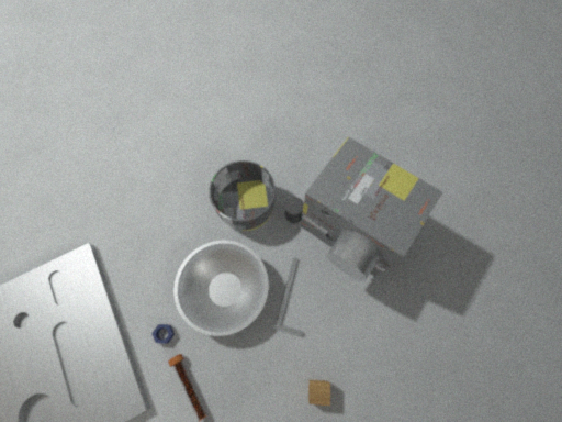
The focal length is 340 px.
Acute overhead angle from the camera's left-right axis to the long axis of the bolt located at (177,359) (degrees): 59
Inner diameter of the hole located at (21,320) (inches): 0.7
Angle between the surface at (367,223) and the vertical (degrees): 89
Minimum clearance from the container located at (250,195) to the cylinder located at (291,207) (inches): 0.5
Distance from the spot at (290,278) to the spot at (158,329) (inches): 6.0
